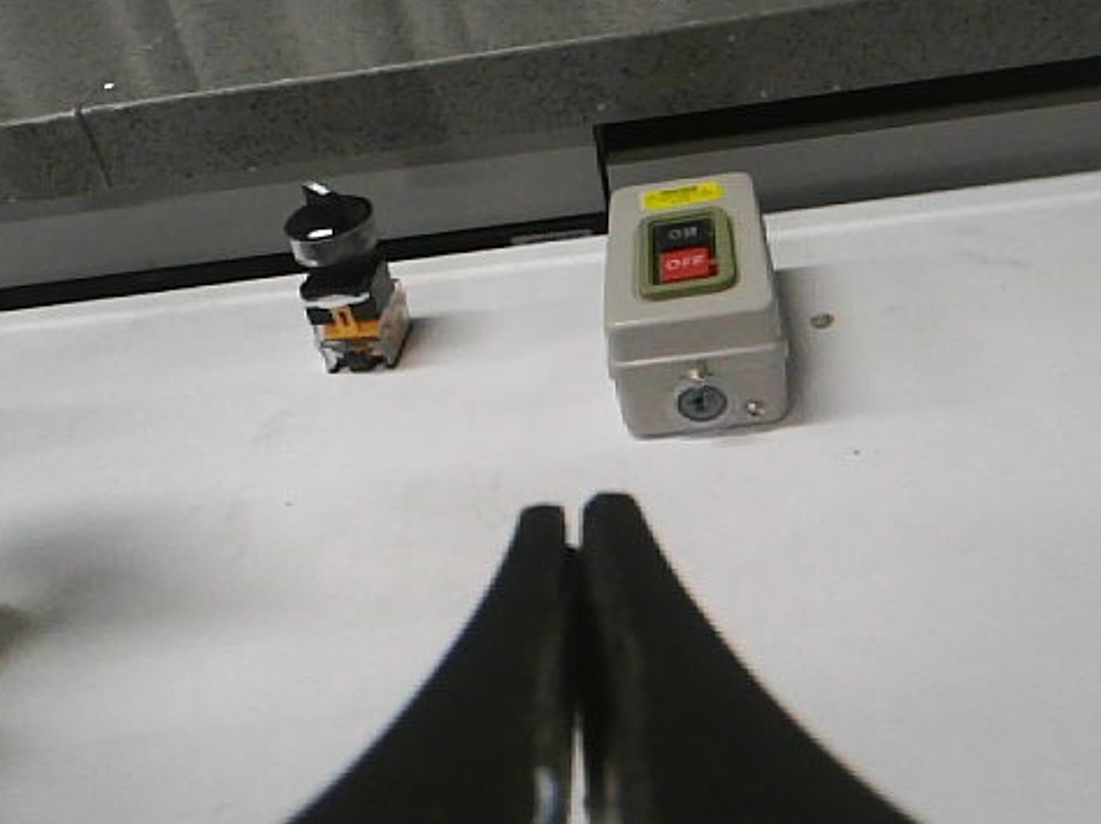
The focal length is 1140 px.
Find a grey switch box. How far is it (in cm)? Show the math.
Pixel: (695, 330)
Opposite edges: (604, 316), (775, 294)
Span in pixels = √((775 − 604)² + (316 − 294)²) = 172 px
Real span ≈ 5.6 cm
Distance from the camera = focal length × real span ÷ span in pixels = 1140 × 5.6 ÷ 172 = 37.1 cm
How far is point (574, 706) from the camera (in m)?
0.086
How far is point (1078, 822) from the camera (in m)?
0.255
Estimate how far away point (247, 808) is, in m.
0.298
